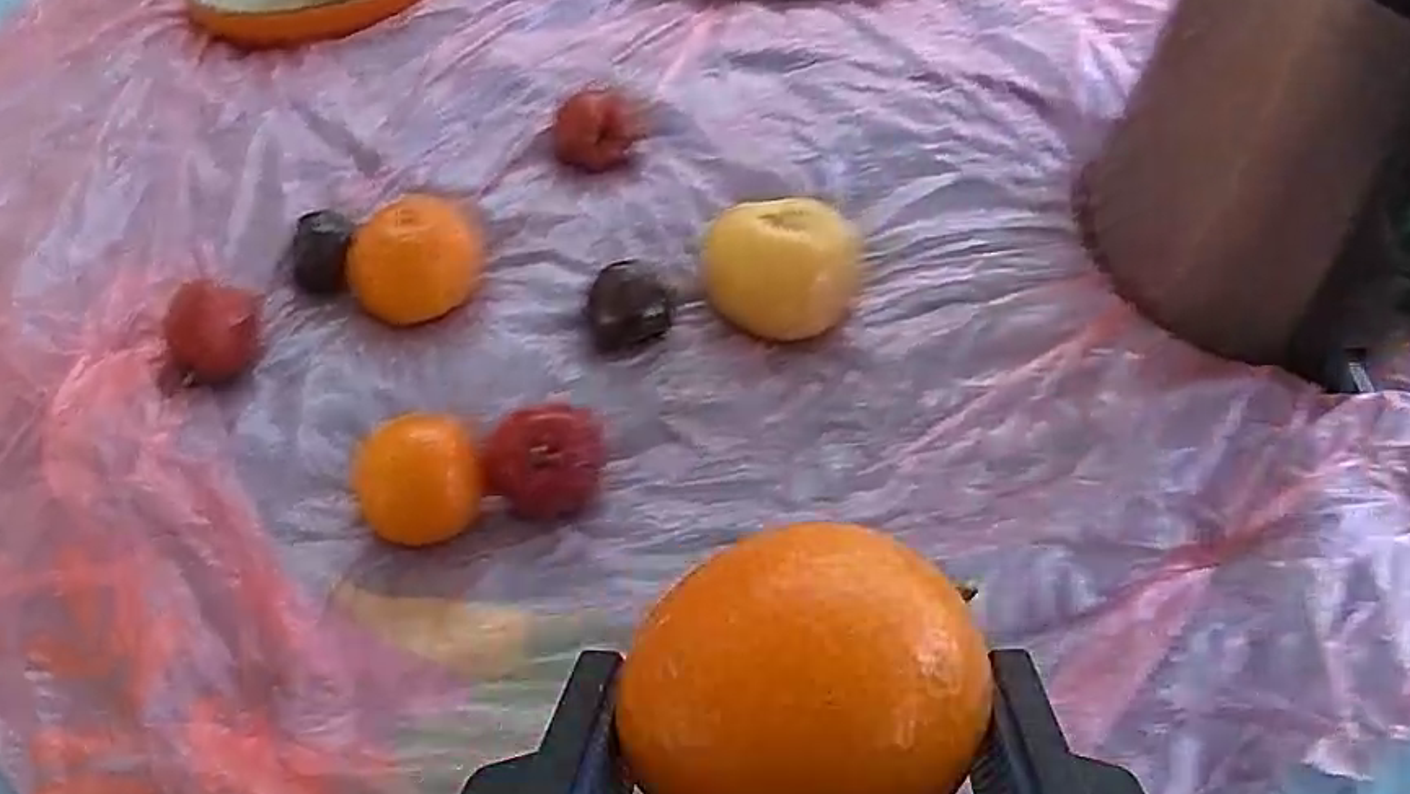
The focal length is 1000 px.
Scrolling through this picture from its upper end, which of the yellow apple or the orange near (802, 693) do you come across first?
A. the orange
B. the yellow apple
B

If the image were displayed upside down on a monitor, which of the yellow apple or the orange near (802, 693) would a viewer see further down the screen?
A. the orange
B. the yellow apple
B

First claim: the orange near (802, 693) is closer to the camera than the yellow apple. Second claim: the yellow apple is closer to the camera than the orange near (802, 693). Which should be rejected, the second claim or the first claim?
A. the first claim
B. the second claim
B

